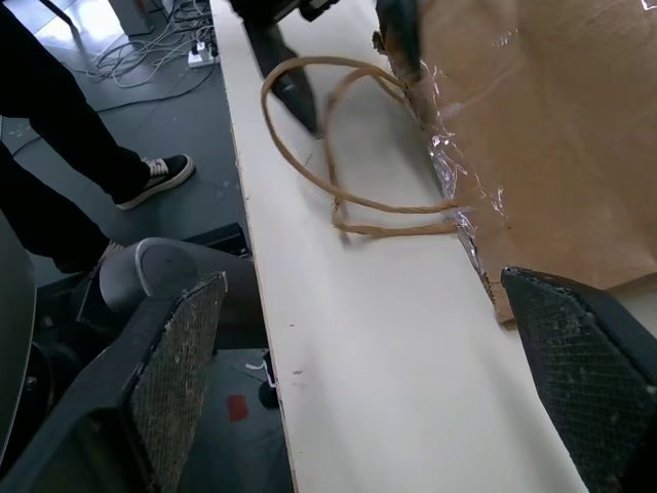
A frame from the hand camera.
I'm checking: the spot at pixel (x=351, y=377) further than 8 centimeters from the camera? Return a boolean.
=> True
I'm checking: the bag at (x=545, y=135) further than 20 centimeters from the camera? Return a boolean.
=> False
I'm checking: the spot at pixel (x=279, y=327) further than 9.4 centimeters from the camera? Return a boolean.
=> True
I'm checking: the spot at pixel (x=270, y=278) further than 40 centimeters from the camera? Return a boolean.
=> False
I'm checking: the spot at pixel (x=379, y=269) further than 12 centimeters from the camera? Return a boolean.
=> True
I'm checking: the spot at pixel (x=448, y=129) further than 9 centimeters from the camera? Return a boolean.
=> True
